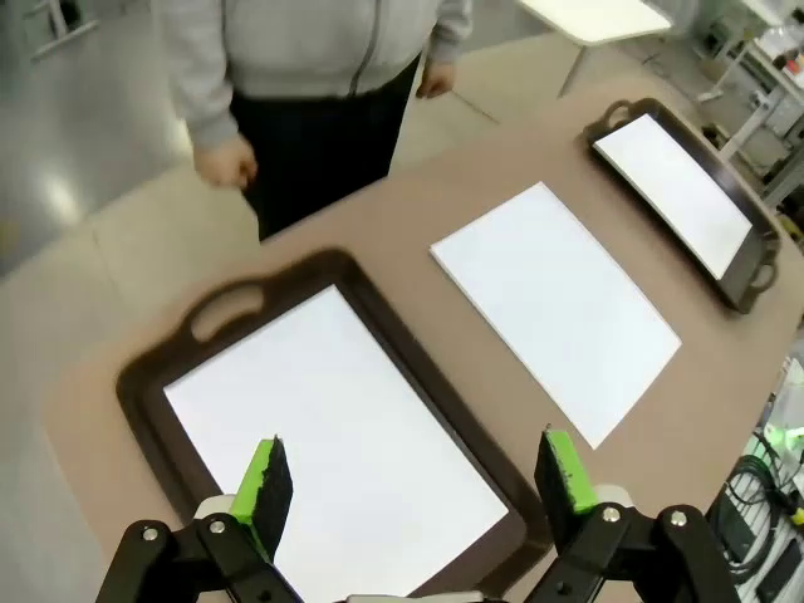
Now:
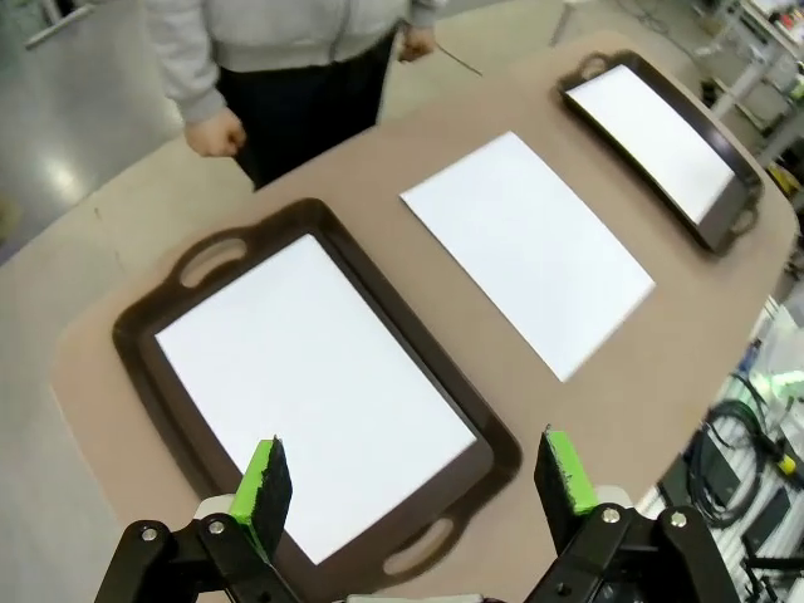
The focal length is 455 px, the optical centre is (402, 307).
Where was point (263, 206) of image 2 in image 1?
[282, 252]
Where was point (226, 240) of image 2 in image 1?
[242, 288]
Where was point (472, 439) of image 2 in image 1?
[504, 511]
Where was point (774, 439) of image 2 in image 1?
[787, 492]
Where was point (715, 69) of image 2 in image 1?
[715, 114]
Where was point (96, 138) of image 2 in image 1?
[96, 160]
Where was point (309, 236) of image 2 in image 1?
[332, 289]
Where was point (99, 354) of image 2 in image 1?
[98, 404]
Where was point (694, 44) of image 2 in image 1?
[696, 89]
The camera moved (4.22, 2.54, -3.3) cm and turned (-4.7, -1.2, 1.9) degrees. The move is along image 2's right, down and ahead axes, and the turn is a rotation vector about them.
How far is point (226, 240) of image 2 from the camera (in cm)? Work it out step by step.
Same point in image 1: (242, 288)
Lens distortion: too large to triangulate
Depth ≈ 50.0 cm
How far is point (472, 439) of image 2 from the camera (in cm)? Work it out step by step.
Same point in image 1: (504, 511)
Lens distortion: too large to triangulate
Depth ≈ 46.1 cm
